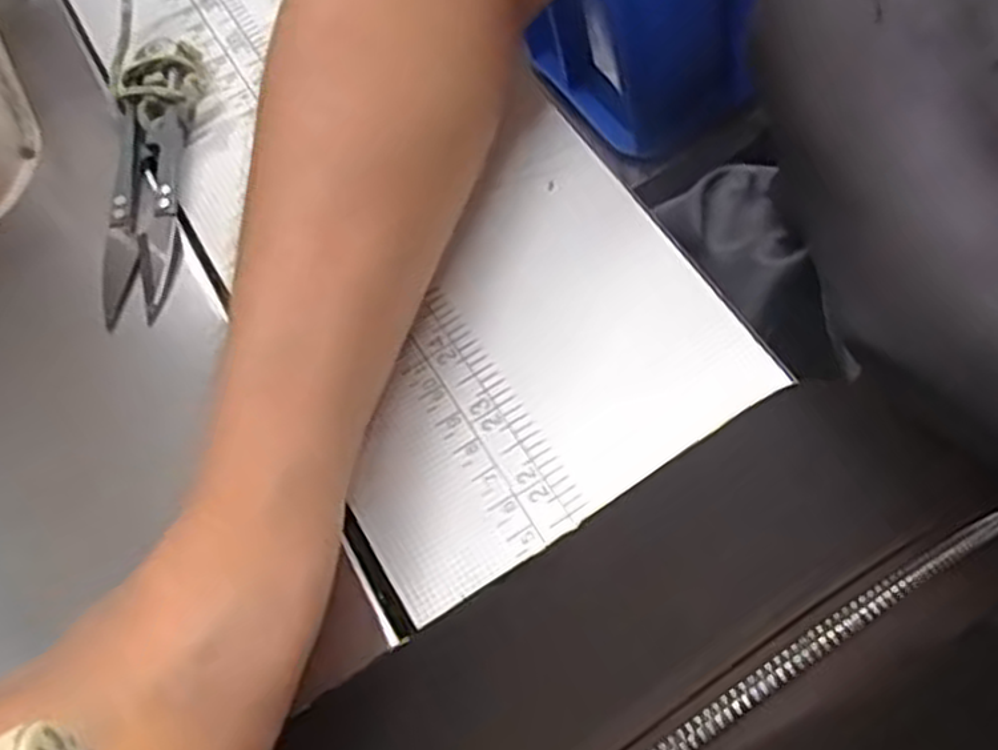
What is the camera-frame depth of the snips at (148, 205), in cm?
30.6
